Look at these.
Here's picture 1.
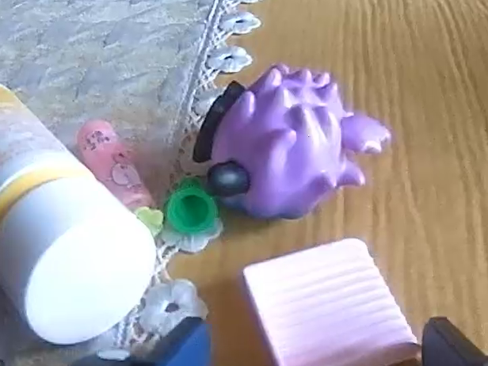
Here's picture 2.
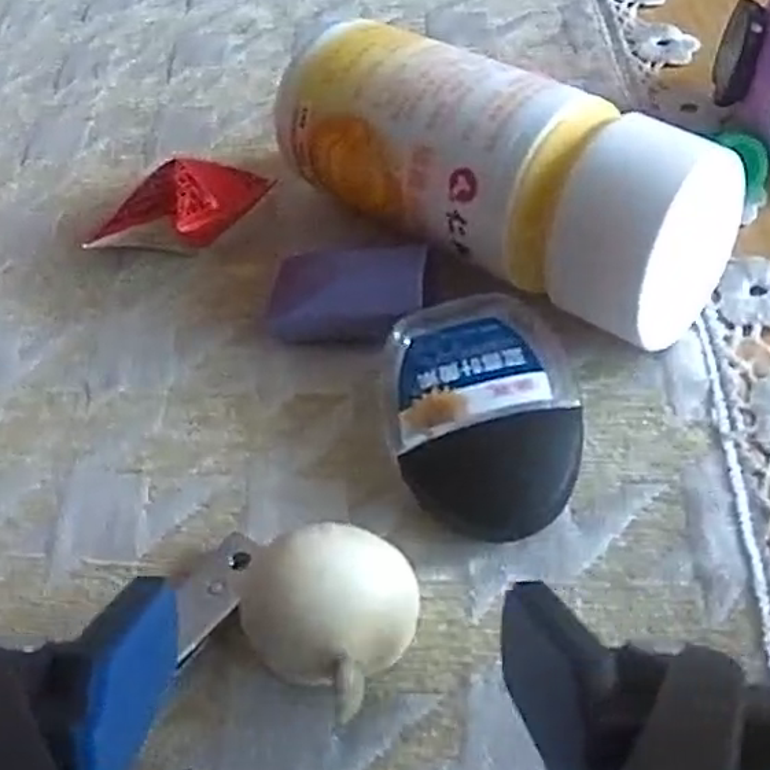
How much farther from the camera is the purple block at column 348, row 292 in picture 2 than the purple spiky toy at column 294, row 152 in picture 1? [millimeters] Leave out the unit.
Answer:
46
